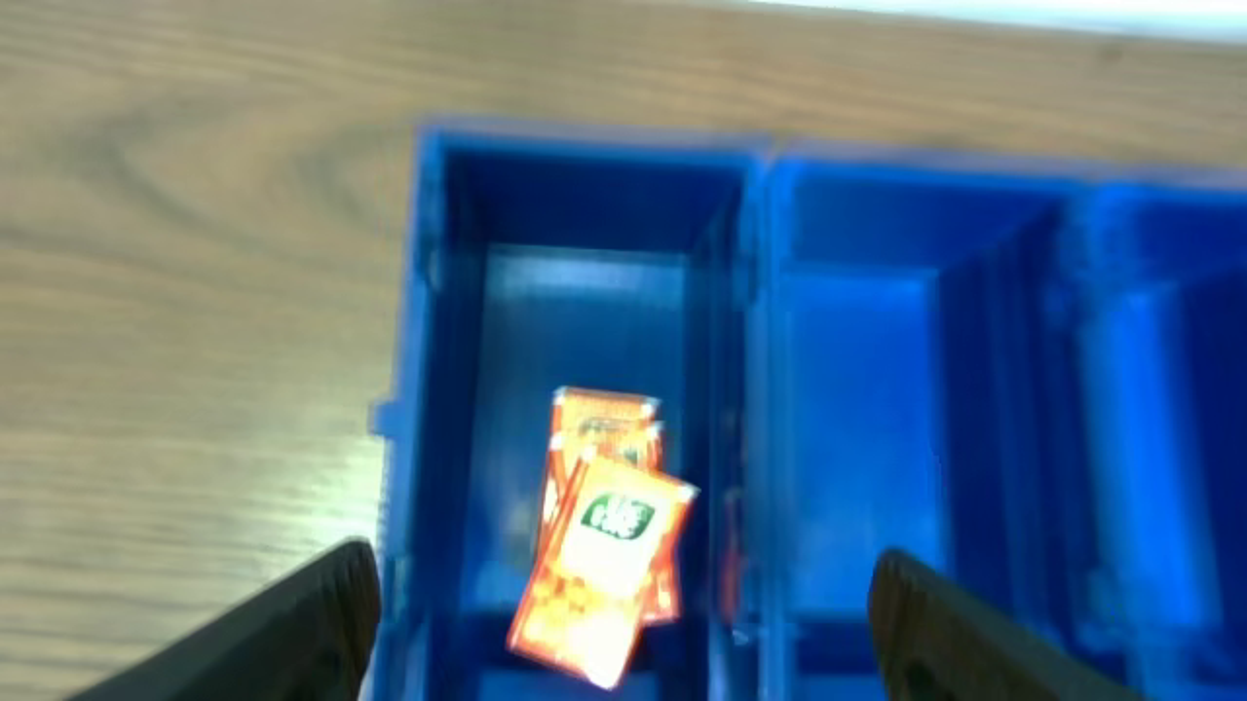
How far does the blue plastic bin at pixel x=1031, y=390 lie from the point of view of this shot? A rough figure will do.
0.20 meters

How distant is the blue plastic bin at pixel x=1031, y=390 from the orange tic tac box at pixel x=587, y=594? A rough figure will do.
0.15 meters

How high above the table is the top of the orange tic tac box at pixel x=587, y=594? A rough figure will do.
0.05 meters

